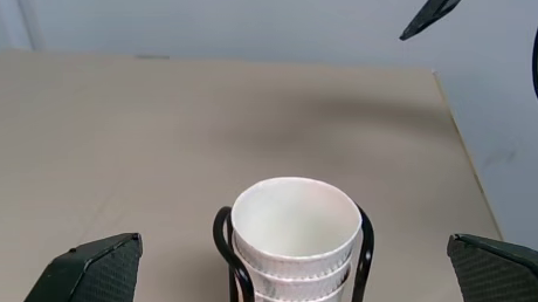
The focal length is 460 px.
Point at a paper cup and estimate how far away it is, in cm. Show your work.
Position in the image: (297, 226)
Edge pixels: (234, 228), (359, 228)
Apparent span = 359 − 234 = 125 px
Actual span ≈ 7.1 cm
Distance from the camera = focal length × actual span / apparent span = 460 × 7.1 / 125 = 26.1 cm
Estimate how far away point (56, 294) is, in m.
0.069
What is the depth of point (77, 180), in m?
0.491
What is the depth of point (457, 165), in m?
0.515
